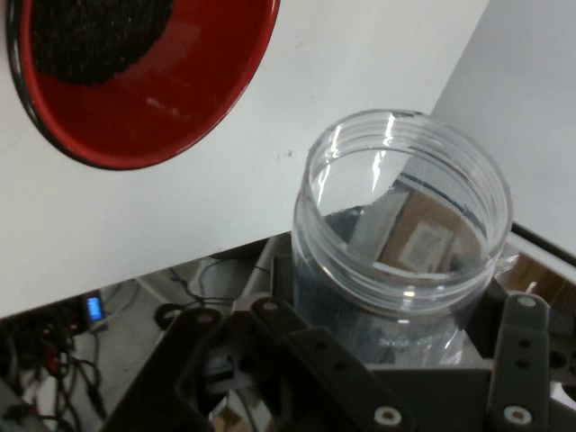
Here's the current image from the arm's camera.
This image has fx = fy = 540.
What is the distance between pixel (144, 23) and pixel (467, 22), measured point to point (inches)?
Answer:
About 23.7 in apart.
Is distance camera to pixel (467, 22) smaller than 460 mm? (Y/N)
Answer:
N
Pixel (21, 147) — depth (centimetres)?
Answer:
Depth: 28.9 cm.
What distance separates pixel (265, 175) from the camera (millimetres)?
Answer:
Close to 519 mm.
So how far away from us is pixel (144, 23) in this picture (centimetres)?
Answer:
Its depth is about 28.0 cm.
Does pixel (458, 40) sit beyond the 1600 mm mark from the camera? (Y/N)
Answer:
N
